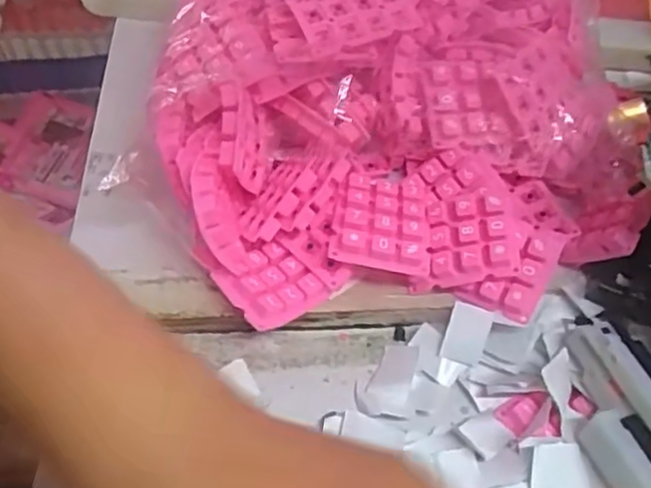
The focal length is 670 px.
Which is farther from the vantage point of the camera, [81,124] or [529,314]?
[81,124]

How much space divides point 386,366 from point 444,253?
0.065 metres

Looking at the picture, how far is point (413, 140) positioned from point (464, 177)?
3.6 cm

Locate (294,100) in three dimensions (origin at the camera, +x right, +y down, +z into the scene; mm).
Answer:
(-16, -75, 348)

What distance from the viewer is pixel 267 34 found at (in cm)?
33.8

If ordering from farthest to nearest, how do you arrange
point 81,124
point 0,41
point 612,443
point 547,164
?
point 81,124
point 0,41
point 547,164
point 612,443

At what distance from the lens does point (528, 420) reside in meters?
0.321

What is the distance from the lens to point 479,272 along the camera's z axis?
0.335 metres

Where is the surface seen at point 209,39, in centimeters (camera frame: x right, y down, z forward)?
(-6.1, -10.8, 35.1)

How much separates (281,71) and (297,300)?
0.115 m

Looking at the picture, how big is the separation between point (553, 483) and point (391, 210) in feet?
0.486

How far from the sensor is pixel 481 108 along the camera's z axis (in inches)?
14.19

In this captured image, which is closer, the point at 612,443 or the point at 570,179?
the point at 612,443

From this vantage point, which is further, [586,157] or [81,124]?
[81,124]

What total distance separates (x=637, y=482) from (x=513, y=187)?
0.536 ft

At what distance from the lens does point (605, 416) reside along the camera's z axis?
30.1 centimetres

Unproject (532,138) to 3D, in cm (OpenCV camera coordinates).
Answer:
(11.3, -5.7, 36.1)

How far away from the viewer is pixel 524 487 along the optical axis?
11.86 inches

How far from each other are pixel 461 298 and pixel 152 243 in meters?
0.170

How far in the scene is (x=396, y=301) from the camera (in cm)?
35.3

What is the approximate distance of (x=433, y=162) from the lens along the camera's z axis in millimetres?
374

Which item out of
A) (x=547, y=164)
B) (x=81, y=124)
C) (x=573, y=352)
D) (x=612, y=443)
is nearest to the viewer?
(x=612, y=443)

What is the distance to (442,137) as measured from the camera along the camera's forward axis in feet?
1.194
